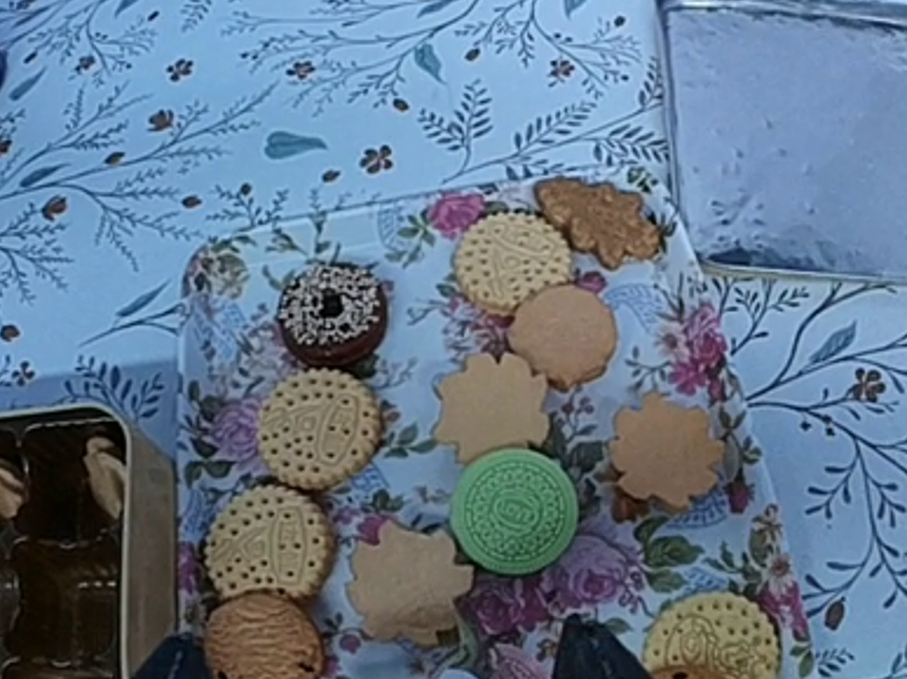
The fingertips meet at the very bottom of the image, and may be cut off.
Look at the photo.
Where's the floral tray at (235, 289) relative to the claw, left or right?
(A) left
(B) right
A
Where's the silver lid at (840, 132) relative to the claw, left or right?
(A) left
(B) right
B
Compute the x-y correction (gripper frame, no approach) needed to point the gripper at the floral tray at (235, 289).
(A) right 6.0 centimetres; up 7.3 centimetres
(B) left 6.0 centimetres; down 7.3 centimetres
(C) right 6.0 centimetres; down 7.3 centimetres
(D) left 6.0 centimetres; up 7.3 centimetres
B
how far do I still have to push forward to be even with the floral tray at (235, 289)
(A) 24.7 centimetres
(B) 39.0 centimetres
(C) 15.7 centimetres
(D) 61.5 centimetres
A
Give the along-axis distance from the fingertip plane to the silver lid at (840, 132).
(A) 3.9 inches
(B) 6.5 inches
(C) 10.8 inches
C
